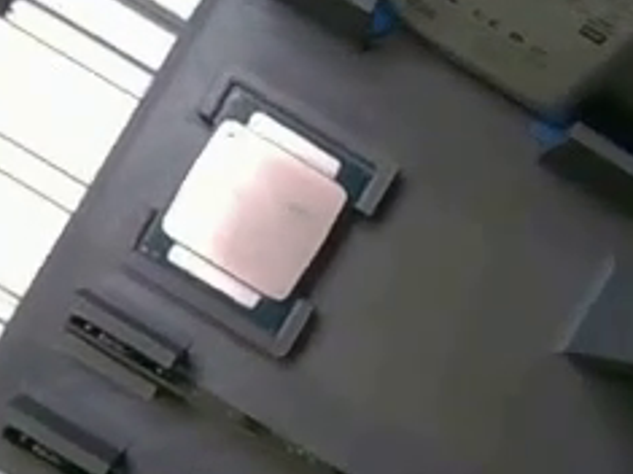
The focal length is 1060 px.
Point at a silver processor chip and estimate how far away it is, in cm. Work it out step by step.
Position in the image: (257, 206)
Edge pixels: (189, 170), (319, 252)
Size in pixels = √((319 − 189)² + (252 − 170)²) = 154 px
Actual size ≈ 4.3 cm
Depth = focal length × actual size / size in pixels = 1060 × 4.3 / 154 = 29.6 cm
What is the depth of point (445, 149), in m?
0.310
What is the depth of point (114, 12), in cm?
31.8
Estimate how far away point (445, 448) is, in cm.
31.3
